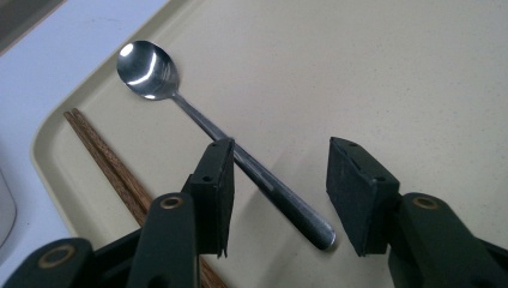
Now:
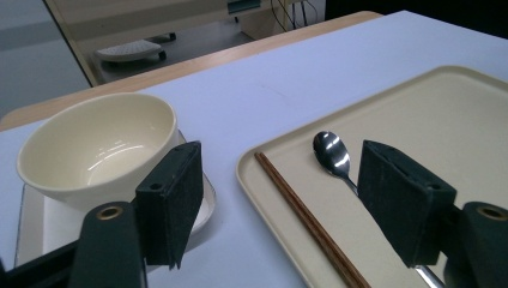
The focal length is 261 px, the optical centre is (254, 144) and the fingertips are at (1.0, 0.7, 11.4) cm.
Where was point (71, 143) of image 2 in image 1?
out of view
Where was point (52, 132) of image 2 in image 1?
out of view
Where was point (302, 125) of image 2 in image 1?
[116, 48]
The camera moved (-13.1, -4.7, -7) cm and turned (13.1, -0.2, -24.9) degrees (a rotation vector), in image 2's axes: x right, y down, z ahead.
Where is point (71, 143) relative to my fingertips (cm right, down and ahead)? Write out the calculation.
In image 1: out of view, so can't triangulate
Depth ≈ 24.2 cm
Right of the camera ≈ -17.2 cm
Down from the camera ≈ -0.1 cm
From the fingertips = (right, down, depth) - fingertips = (-17.2, -0.1, 24.2) - (1.0, 0.7, 11.4) = (-18.2, -0.8, 12.8) cm
Would the fingertips close on that exact spot? no
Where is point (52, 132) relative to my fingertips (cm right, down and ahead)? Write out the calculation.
In image 1: out of view, so can't triangulate
Depth ≈ 22.9 cm
Right of the camera ≈ -18.0 cm
Down from the camera ≈ -1.0 cm
From the fingertips = (right, down, depth) - fingertips = (-18.0, -1.0, 22.9) - (1.0, 0.7, 11.4) = (-19.0, -1.7, 11.5) cm
Would the fingertips close on that exact spot? no
